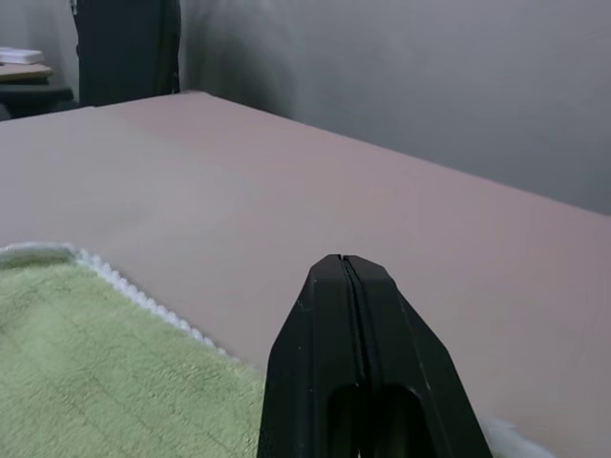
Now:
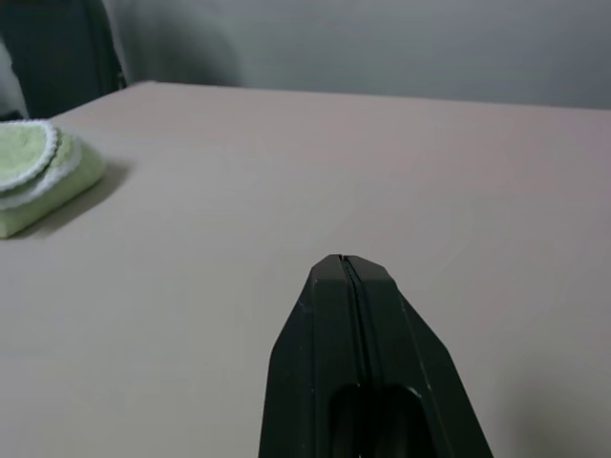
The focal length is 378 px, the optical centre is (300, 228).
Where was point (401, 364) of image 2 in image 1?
on the gripper
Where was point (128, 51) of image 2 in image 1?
[190, 58]
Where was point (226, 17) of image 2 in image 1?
[292, 49]
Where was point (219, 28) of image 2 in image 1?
[283, 57]
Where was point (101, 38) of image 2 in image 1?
[169, 42]
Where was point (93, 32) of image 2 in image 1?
[163, 35]
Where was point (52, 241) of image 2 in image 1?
[96, 241]
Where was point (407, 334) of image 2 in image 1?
on the gripper
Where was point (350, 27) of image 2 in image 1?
[409, 85]
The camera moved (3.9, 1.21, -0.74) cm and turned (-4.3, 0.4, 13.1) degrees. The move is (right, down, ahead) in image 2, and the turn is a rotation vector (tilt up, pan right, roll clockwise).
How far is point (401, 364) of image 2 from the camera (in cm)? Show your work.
Same point in image 1: it moves with the camera, so can't triangulate
Depth by eye: about 6.0 cm
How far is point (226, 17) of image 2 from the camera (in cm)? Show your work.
Same point in image 1: (292, 49)
Lens distortion: small
With the camera's turn undone = (292, 49) rotated by (4.3, -0.4, -13.1) degrees = (244, 20)
Shift in x = 244 - 226 = 18 px
Pixels from centre = 244 - 300 = -56 px
Depth = (focal length * move right - pixels from centre * move ahead) / shift = (378 * 3.9 - (-56) * (-0.74)) / 18 = (1474.2 - 41.44) / 18 = 1432.76 / 18 = 79.6 cm
